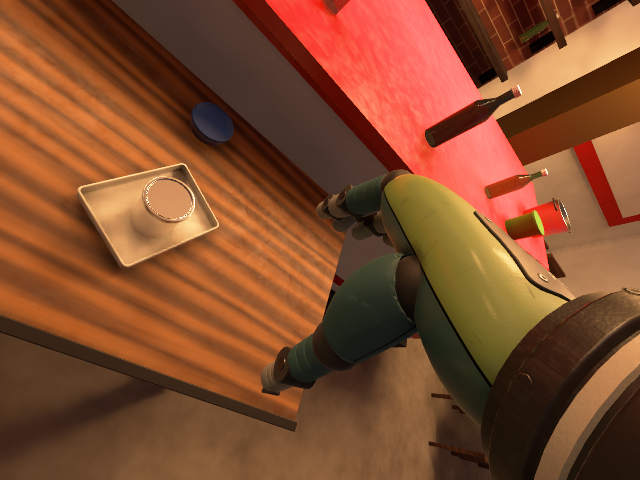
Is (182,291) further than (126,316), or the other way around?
(182,291)

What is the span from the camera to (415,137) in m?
1.037

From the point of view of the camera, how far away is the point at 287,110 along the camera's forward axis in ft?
3.157

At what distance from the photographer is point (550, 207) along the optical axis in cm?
169.8

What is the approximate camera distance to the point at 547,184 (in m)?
3.714

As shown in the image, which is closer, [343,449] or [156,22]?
[156,22]

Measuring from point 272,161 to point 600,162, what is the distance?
13.122 feet

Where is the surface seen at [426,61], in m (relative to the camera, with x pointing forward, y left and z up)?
(1.346, -0.480, 0.805)

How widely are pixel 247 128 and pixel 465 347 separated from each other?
0.933 metres

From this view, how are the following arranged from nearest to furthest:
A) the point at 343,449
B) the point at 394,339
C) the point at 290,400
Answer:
the point at 394,339 < the point at 290,400 < the point at 343,449

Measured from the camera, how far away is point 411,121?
1.050 metres

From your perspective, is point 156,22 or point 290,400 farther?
point 156,22

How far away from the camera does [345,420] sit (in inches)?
75.08

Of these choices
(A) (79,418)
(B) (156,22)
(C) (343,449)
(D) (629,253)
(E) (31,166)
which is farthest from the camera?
(D) (629,253)

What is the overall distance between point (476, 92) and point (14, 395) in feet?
8.559

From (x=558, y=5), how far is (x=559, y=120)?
1.060m

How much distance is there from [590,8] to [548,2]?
0.475m

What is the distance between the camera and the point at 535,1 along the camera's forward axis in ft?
7.489

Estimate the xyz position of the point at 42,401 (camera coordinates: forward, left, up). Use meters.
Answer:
(1.050, 0.977, -0.568)

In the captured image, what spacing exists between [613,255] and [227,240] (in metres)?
5.273

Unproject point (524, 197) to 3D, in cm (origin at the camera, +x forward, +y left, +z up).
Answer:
(197.3, -135.3, 28.1)

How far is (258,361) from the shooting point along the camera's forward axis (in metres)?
0.723

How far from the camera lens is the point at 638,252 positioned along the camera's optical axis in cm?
381.6
